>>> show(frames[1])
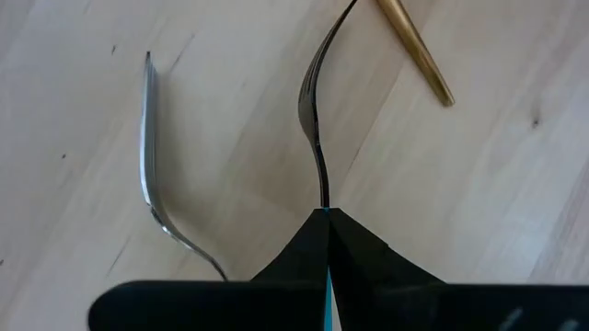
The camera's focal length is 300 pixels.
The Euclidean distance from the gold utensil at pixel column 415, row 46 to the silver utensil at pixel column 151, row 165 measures 4.6 in.
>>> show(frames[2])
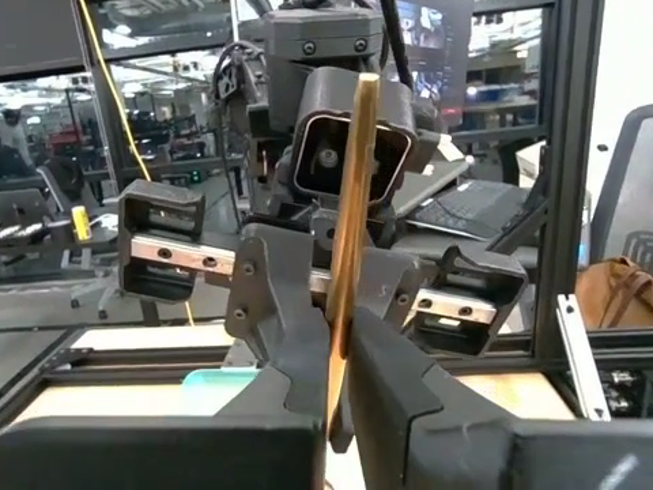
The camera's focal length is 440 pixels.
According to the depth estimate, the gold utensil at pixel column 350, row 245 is 3.9 in from the camera.
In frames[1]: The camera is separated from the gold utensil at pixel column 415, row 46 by 4.9 in.
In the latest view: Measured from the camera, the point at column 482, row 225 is 36.5 in away.
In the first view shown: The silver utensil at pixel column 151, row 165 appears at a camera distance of 4.6 in.
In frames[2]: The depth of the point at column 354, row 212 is 3.9 in.
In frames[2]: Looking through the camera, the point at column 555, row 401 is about 21.4 in away.
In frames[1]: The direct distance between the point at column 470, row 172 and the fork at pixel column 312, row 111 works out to 2.9 in.
